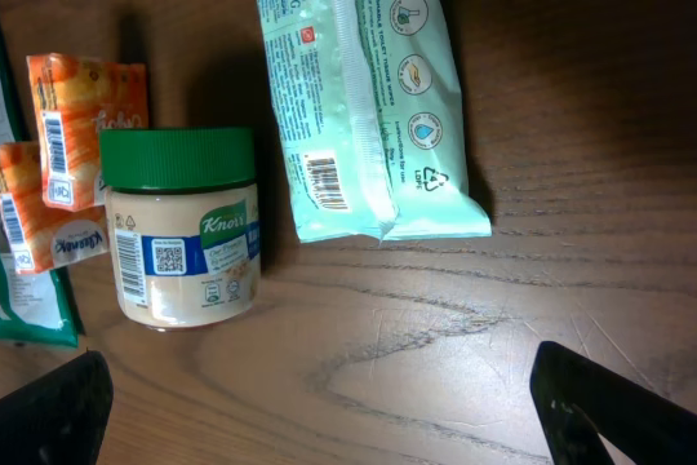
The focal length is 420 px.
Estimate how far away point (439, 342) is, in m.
0.19
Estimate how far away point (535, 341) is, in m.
0.17
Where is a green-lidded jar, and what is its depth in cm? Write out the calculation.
Location: (180, 172)
Edge pixels: (174, 129), (191, 326)
Apparent span = √((191 − 174)² + (326 − 129)²) = 198 px
Real span ≈ 8.0 cm
Distance = focal length × real span ÷ apparent span = 420 × 8.0 ÷ 198 = 17.0 cm
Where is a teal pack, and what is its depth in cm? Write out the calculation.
Location: (365, 92)
Edge pixels: (280, 135), (461, 101)
Apparent span = √((461 − 280)² + (135 − 101)²) = 184 px
Real span ≈ 7.2 cm
Distance = focal length × real span ÷ apparent span = 420 × 7.2 ÷ 184 = 16.4 cm
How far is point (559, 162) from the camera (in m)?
0.15
